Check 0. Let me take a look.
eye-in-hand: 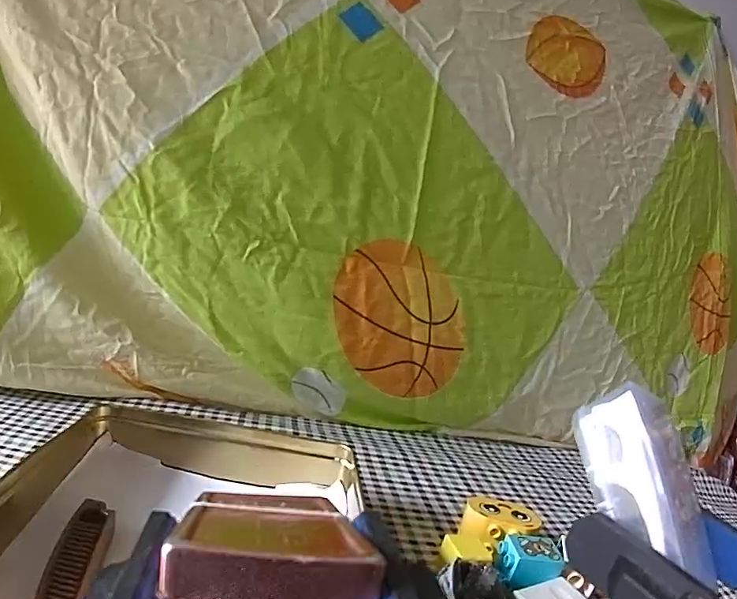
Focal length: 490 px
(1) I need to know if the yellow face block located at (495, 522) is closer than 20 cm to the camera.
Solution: no
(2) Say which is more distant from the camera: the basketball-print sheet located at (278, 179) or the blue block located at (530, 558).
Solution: the basketball-print sheet
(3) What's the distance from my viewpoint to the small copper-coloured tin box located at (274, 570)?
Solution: 7.3 cm
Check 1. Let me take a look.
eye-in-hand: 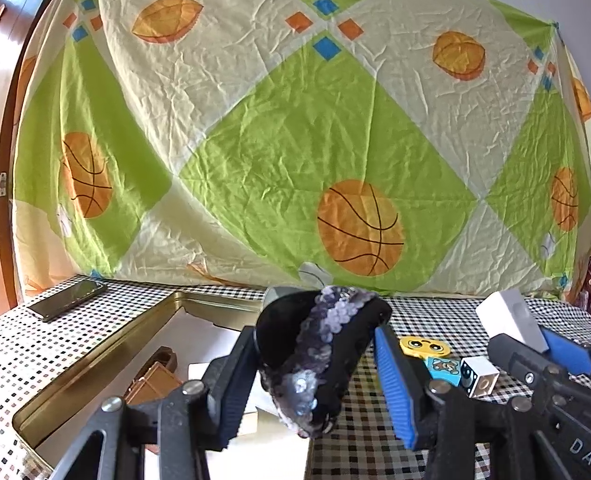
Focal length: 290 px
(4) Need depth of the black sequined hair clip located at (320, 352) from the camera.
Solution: 10.6 cm
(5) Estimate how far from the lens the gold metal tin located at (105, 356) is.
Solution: 20.8 cm
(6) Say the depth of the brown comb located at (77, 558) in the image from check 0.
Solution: 17.9 cm
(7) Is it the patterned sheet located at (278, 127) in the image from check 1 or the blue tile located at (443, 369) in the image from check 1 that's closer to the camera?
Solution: the blue tile
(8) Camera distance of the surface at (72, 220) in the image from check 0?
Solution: 40.8 cm
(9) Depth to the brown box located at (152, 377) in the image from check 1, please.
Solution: 19.1 cm
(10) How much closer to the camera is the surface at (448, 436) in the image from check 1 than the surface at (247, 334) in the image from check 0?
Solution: 41.6 cm
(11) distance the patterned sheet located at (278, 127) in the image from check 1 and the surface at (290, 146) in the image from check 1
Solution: 3.7 cm
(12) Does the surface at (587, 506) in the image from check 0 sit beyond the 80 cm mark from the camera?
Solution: no
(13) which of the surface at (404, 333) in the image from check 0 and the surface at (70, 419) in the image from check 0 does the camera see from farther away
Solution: the surface at (404, 333) in the image from check 0
